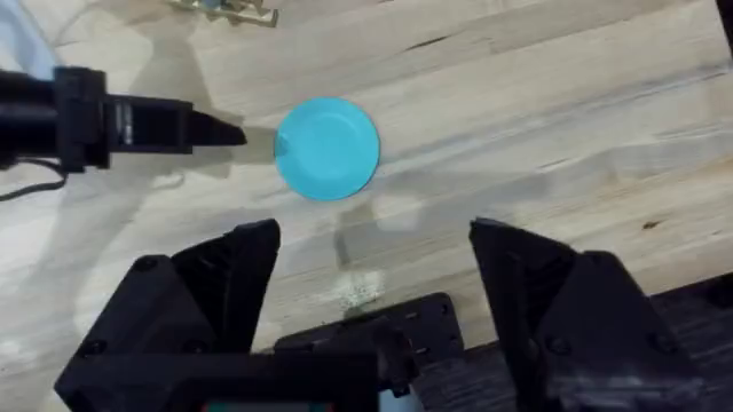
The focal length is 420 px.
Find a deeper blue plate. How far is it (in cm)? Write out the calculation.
Location: (326, 142)
Opposite edges: (275, 148), (379, 148)
Size in the image = 379 - 275 = 104 px
Actual size: about 11.5 cm
Depth = focal length * actual size / size in the image = 420 * 11.5 / 104 = 46.4 cm
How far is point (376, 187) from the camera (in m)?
0.47
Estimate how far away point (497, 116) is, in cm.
47.6
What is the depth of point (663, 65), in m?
0.48
